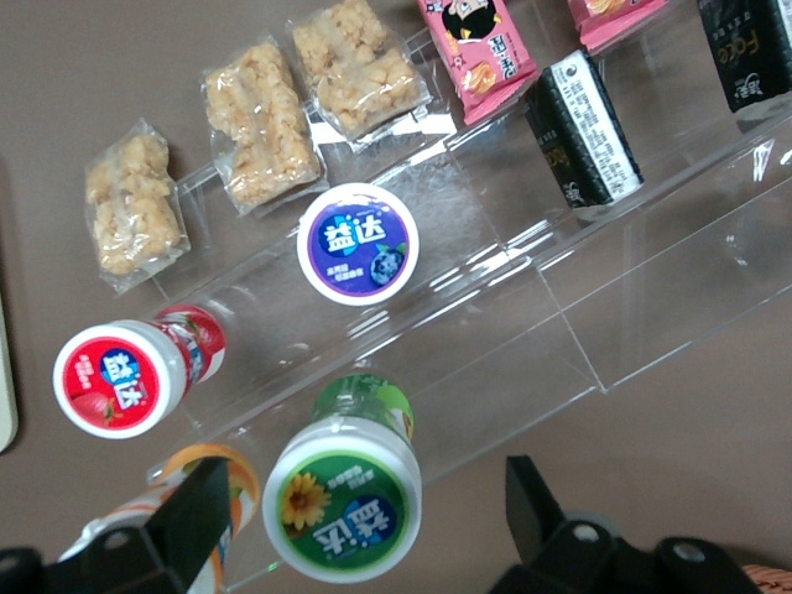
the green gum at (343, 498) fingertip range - 0.02 m.
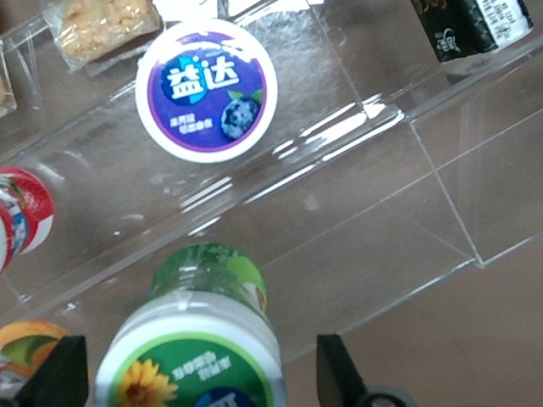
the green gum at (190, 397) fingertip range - 0.03 m.
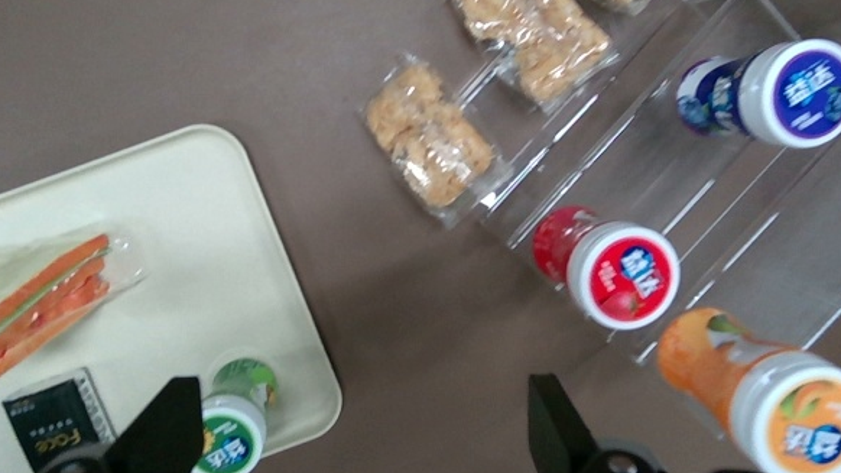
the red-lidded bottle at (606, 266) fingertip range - 0.17 m.
